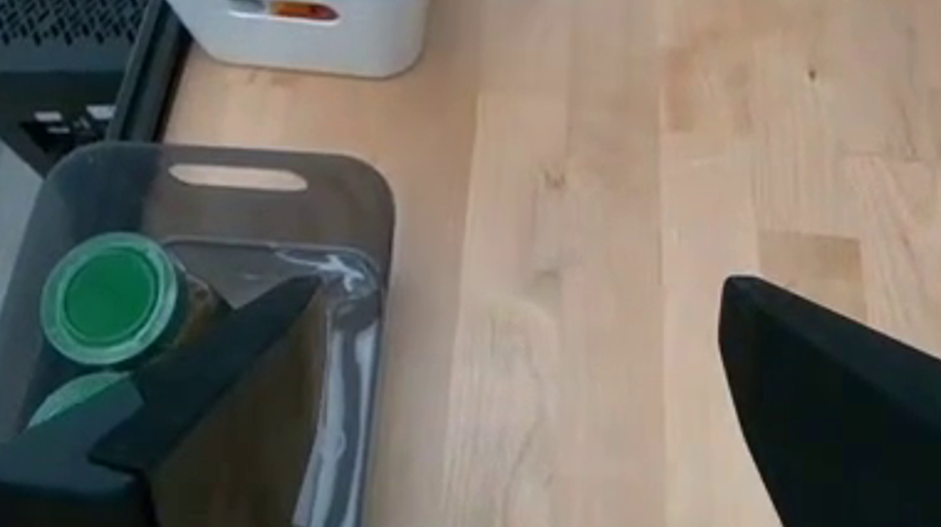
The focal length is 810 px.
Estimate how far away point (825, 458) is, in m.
0.081
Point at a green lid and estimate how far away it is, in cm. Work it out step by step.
Position in the image: (112, 303)
Edge pixels: (44, 332), (175, 267)
Size in pixels = √((175 − 44)² + (332 − 267)²) = 146 px
Actual size ≈ 4.4 cm
Distance = focal length × actual size ÷ size in pixels = 810 × 4.4 ÷ 146 = 24.4 cm
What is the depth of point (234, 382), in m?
0.073
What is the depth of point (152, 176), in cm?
32.7
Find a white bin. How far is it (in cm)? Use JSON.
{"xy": [365, 43], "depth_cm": 39.2}
